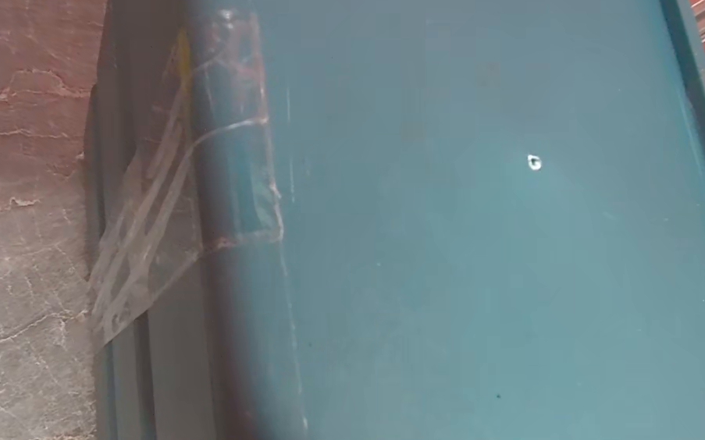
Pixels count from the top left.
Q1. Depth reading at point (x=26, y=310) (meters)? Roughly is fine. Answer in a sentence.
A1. That's 0.26 m.

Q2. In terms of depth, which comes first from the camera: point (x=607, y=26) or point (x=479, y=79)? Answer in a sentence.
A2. Point (x=479, y=79) is the nearer one.

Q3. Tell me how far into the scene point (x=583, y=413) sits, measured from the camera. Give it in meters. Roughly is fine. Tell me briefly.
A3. 0.14 m from the camera.

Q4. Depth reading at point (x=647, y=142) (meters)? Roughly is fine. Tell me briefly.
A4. Depth: 0.19 m.

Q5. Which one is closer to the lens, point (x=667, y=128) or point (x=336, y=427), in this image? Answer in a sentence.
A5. Pretty sure it's point (x=336, y=427).

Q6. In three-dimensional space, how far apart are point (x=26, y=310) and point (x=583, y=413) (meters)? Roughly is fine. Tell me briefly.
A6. Roughly 0.26 m.

